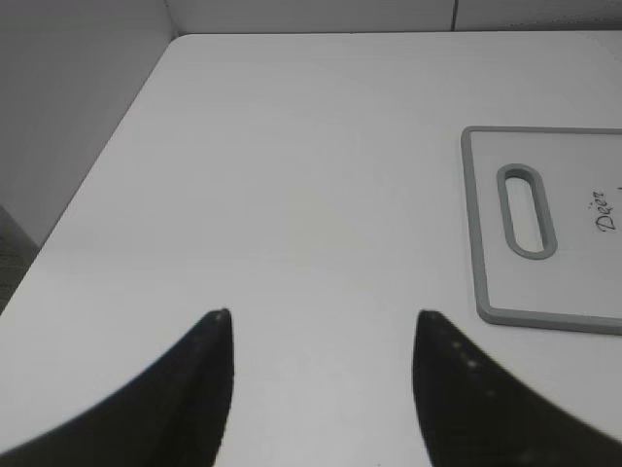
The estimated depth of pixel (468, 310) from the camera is 374 mm.
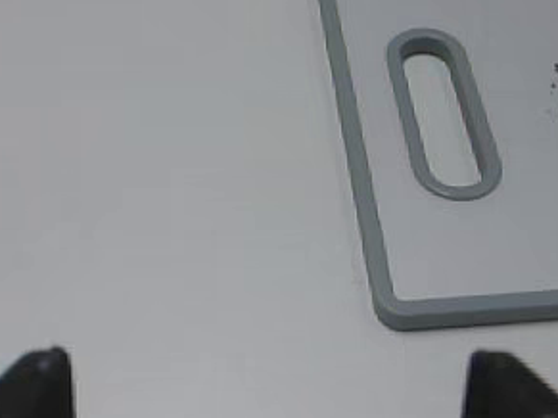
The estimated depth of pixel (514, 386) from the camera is 107 mm.
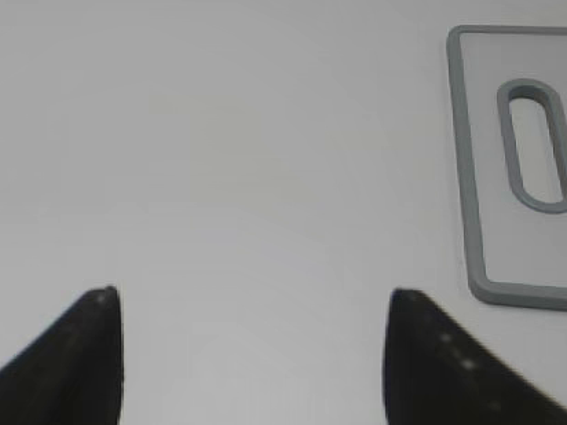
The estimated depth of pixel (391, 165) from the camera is 438 mm.
